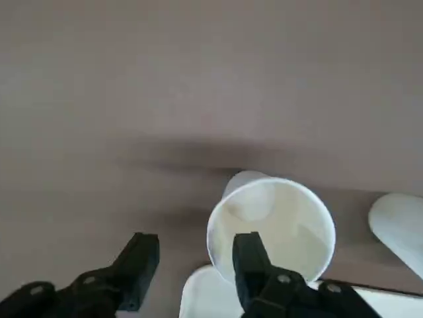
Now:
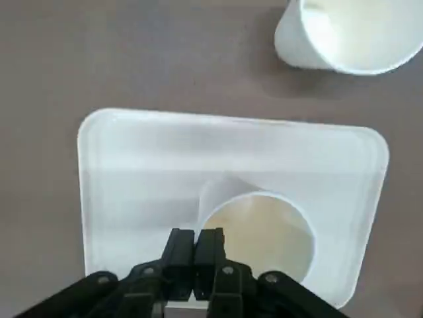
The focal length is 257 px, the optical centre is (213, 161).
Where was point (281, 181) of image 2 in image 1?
out of view
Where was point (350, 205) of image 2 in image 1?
out of view
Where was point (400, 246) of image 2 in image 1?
out of view
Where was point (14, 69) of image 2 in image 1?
[135, 223]
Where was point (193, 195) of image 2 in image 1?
out of view
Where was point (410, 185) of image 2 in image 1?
out of view
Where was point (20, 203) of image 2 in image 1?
out of view
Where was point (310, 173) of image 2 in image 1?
out of view
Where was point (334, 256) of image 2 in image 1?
out of view
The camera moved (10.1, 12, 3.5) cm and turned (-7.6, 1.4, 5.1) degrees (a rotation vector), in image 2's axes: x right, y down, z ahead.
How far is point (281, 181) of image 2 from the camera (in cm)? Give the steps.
Same point in image 1: out of view, so can't triangulate
Depth by eye ~ 26.4 cm
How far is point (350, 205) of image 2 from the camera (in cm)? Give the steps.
Same point in image 1: out of view, so can't triangulate
Depth by eye ~ 27.1 cm
